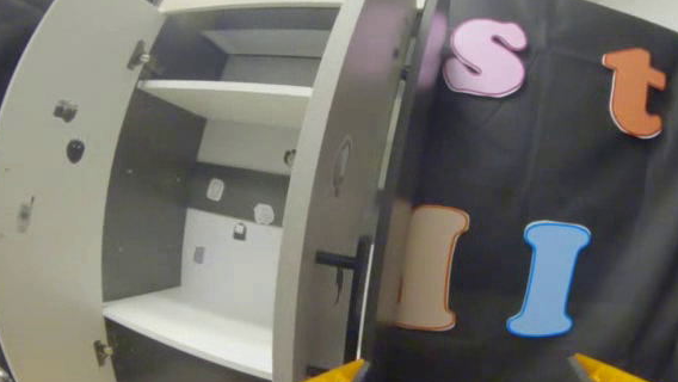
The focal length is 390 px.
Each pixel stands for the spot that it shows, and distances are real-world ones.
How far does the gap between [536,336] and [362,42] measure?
2.672 feet

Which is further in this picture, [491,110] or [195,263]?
[195,263]

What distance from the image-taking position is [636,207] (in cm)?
68.0

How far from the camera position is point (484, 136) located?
0.77m

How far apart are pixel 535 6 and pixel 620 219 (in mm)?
628

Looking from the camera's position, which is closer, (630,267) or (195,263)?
(630,267)

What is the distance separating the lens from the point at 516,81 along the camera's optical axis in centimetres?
74.0

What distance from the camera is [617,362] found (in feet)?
2.17

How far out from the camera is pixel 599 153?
2.289 feet

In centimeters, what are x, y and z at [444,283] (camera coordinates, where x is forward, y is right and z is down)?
(79.3, 22.5, 23.2)

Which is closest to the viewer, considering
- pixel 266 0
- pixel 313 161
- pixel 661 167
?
pixel 313 161

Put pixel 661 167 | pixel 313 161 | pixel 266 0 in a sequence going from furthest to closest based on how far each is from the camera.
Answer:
pixel 661 167, pixel 266 0, pixel 313 161

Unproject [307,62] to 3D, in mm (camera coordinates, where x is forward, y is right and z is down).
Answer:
(807, -85, -316)

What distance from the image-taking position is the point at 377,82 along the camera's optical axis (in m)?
0.37

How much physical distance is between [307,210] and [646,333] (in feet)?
3.07

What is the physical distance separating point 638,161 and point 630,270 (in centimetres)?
30.0

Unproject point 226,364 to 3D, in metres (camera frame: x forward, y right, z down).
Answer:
(0.585, -0.219, 0.324)

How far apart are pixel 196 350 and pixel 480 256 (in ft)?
2.02

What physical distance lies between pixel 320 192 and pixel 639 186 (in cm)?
80.1

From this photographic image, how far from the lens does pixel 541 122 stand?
73.0 cm

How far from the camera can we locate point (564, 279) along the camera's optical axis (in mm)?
725

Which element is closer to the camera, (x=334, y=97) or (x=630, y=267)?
(x=334, y=97)

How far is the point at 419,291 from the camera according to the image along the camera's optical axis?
31.76 inches
